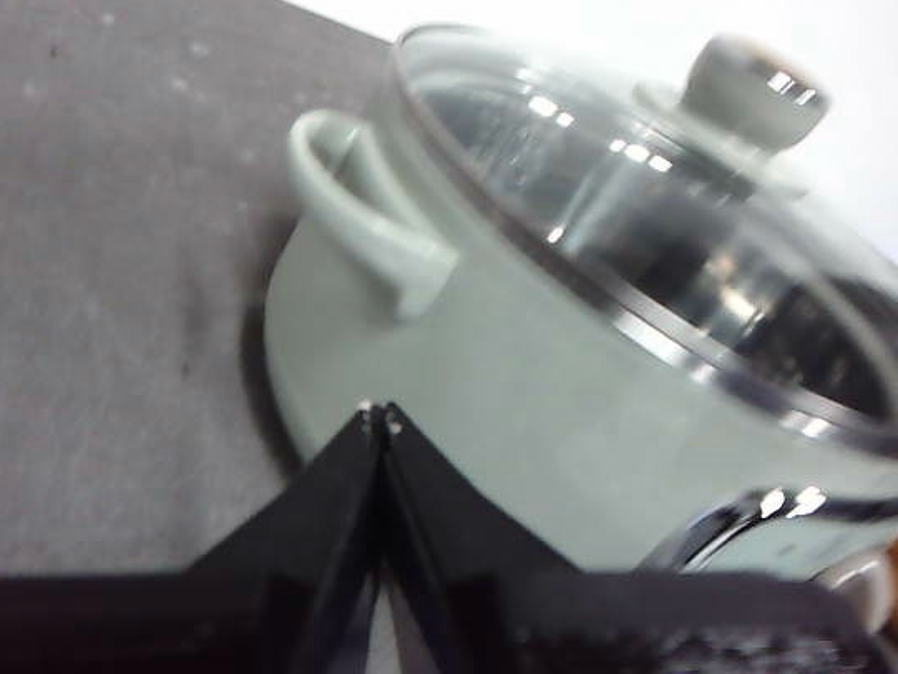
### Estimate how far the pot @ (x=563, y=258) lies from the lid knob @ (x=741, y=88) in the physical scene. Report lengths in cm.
10.9 centimeters

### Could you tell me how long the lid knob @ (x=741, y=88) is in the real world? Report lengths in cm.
4.5 centimeters

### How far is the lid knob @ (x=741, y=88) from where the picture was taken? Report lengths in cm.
25.3 centimeters

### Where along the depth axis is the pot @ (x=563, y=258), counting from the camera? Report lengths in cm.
19.6 centimeters

